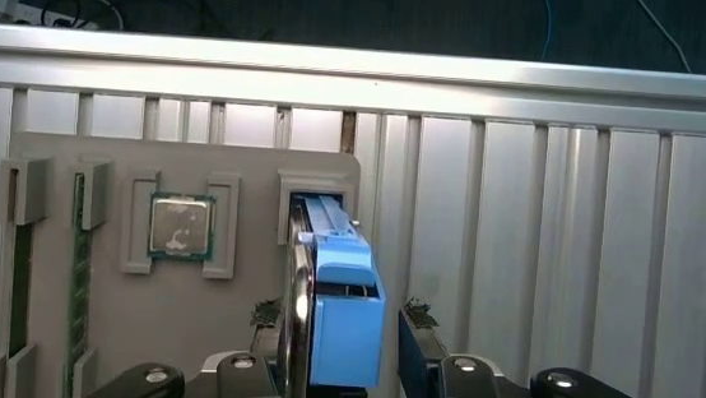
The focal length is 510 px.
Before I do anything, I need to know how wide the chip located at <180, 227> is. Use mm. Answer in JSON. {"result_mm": 35}
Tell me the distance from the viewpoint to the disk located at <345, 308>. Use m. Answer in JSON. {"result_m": 0.148}
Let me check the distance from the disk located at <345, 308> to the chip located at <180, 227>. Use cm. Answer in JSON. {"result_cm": 15.8}
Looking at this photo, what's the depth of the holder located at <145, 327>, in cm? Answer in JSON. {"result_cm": 29.5}
